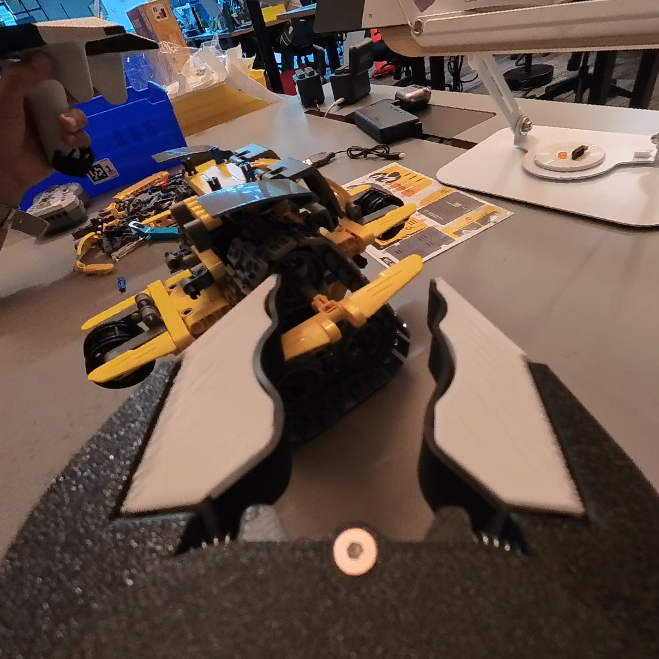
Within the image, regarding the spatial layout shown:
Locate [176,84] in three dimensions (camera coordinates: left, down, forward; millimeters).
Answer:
(300, -492, 755)

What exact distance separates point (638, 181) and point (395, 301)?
246 mm

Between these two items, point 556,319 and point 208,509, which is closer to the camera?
point 208,509

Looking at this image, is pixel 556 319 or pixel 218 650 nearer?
pixel 218 650

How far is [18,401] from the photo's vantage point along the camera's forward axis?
1.001 ft

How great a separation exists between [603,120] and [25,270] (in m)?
0.712

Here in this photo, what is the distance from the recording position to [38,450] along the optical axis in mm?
263

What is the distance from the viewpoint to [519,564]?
50mm

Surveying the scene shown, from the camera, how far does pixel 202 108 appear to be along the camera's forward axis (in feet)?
2.660

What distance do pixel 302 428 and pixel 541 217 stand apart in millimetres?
264

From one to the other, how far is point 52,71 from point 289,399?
385mm

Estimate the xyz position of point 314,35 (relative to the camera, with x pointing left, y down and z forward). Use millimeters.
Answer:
(100, -2273, 2796)

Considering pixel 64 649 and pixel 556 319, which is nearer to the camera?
pixel 64 649

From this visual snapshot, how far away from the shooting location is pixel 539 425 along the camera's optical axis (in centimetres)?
7.3

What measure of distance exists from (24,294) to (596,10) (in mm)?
554

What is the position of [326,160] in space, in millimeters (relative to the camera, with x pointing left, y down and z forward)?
(0, -231, 498)

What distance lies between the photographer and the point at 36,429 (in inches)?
10.93

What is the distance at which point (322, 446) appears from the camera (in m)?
0.208

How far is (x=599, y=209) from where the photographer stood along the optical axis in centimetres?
28.2

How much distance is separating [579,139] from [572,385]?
323 mm

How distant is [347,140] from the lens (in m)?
0.551
